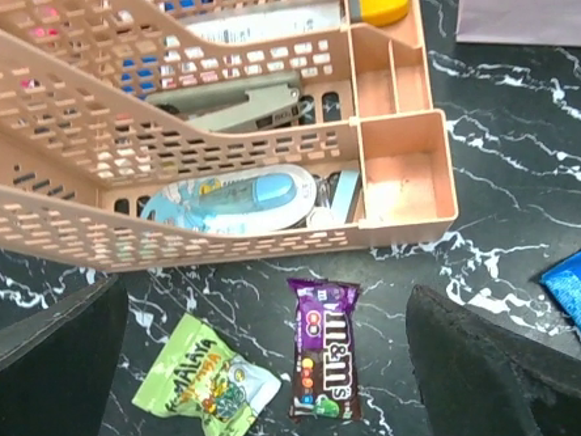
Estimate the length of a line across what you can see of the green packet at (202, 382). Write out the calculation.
Physical size ~ 10.0 cm
Opposite edges: (159, 356), (257, 417)
Size in pixels = sqrt((257 - 159)**2 + (417 - 356)**2) = 115 px
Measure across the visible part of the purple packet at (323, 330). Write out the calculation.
Physical size ~ 11.2 cm
Opposite edges: (323, 279), (325, 416)
Size in pixels = sqrt((325 - 323)**2 + (416 - 279)**2) = 137 px
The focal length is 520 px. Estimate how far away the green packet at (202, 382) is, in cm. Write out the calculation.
Depth = focal length * physical size / size in pixels = 520 * 10.0 / 115 = 45.2 cm
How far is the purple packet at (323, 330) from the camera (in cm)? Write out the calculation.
Depth = focal length * physical size / size in pixels = 520 * 11.2 / 137 = 42.5 cm
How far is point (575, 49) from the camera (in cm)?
45.1
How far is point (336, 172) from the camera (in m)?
0.462
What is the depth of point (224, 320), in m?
0.467
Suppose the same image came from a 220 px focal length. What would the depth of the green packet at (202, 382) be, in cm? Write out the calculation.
Depth = focal length * physical size / size in pixels = 220 * 10.0 / 115 = 19.1 cm
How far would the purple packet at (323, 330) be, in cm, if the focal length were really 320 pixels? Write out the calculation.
Depth = focal length * physical size / size in pixels = 320 * 11.2 / 137 = 26.2 cm
